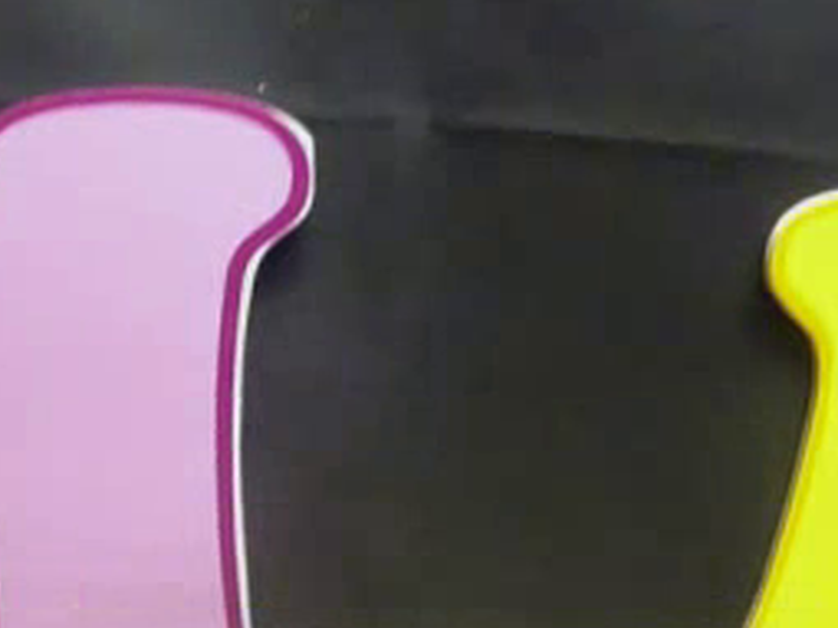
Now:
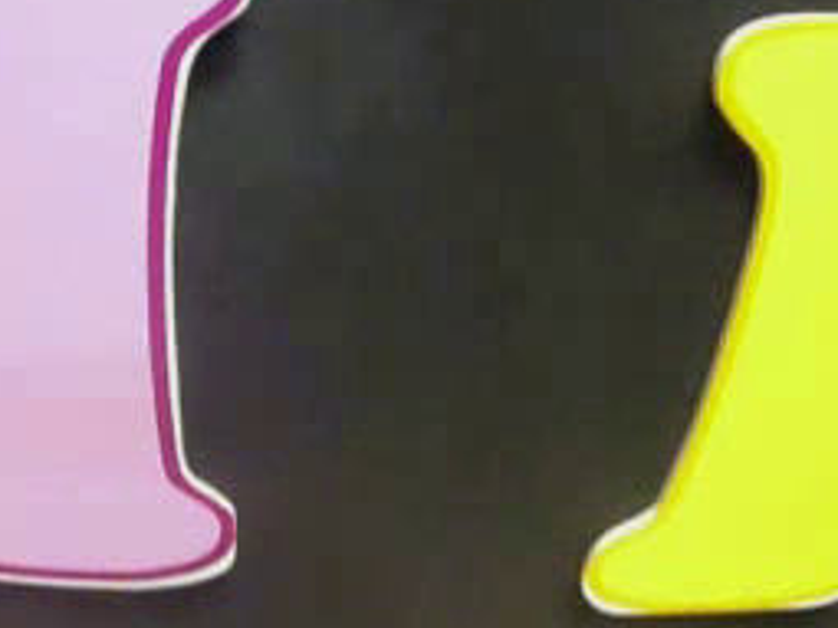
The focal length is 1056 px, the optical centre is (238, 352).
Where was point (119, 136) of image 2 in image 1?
[186, 346]
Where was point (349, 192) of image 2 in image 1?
[414, 389]
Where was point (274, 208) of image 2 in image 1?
[340, 407]
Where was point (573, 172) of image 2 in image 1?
[632, 360]
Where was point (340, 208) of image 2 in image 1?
[405, 406]
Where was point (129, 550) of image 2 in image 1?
out of view
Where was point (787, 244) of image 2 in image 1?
out of view
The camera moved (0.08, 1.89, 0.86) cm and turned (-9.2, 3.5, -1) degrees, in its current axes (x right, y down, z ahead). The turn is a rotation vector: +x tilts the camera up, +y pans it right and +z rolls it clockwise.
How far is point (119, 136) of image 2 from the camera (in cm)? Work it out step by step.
In image 1: (186, 346)
Lens distortion: too large to triangulate
Depth by eye ~ 34.5 cm
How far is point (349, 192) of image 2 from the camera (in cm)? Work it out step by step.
In image 1: (414, 389)
Lens distortion: too large to triangulate
Depth by eye ~ 35.2 cm
